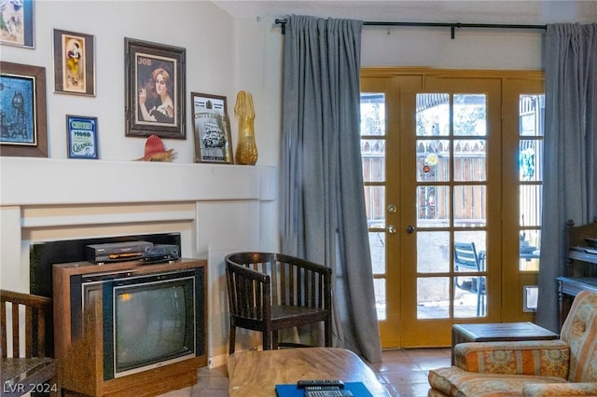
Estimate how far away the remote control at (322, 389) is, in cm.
201.4
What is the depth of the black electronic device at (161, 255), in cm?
318.8
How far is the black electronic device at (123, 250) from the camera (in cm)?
302.5
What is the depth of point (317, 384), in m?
2.059
